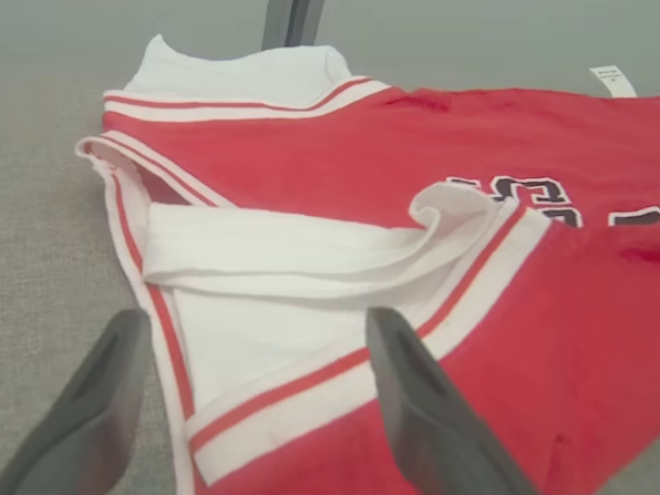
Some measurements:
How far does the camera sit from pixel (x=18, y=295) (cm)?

Around 16.2 cm.

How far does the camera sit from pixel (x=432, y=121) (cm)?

Around 29.8 cm.

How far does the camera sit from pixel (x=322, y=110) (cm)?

Around 28.0 cm.

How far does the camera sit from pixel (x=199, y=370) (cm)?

Around 15.1 cm.

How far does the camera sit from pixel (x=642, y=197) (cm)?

Around 27.3 cm.

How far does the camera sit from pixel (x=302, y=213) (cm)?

Around 20.9 cm.

